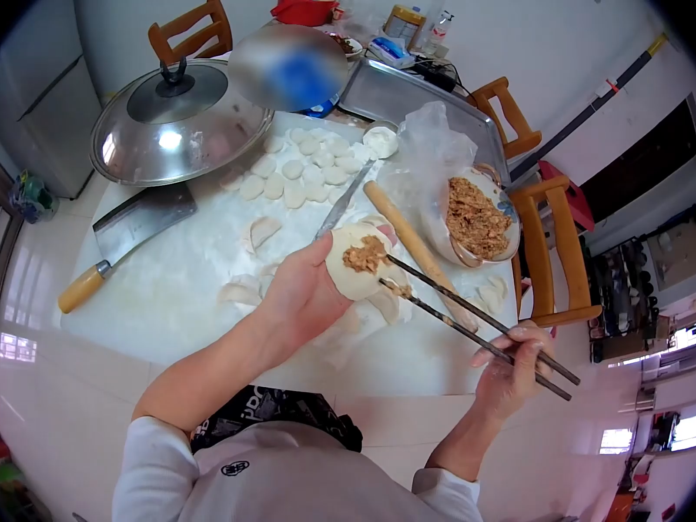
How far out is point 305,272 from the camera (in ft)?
0.771

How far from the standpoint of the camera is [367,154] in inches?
17.97

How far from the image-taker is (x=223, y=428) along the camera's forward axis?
1.276 ft

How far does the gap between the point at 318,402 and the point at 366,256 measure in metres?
0.416

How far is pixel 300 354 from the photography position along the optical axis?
30.6cm

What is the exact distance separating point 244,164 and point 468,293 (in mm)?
418

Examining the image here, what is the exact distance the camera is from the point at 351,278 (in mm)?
264

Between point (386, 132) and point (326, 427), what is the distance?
589mm

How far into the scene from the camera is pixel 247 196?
365 mm

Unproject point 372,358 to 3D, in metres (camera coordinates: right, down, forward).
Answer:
(0.033, 0.127, 0.333)

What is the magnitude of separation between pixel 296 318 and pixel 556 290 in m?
1.806

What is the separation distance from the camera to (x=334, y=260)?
0.272m

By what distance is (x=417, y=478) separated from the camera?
294mm

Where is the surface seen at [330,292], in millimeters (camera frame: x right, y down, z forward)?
(-17, 30, 256)

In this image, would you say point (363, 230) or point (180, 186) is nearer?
point (363, 230)

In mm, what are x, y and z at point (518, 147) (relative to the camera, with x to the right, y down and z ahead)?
(571, -386, 705)

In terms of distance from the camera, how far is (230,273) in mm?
320

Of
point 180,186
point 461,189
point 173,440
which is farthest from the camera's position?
point 461,189

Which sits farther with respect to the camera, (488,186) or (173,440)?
(488,186)

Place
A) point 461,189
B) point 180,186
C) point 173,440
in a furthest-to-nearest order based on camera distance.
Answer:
1. point 461,189
2. point 180,186
3. point 173,440

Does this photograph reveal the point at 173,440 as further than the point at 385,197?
No

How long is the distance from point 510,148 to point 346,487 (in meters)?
0.971

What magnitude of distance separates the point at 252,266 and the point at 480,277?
37.3 centimetres
